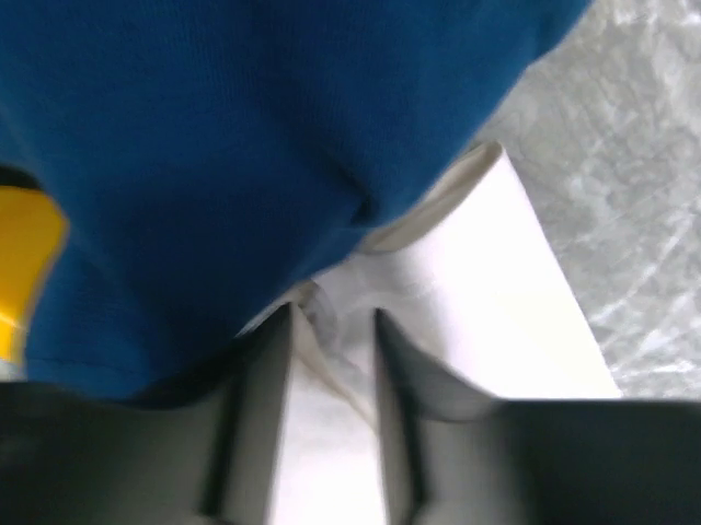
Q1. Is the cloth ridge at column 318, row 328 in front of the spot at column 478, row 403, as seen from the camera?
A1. No.

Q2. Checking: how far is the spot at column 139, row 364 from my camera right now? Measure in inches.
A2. Approx. 3.7 in.

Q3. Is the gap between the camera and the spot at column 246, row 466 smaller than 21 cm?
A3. Yes.

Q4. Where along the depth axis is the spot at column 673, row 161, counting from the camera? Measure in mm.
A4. Approx. 176 mm.

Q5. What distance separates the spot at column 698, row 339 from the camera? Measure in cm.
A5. Approx. 22.6 cm.

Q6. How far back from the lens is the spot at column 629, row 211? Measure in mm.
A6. Approx. 181 mm.

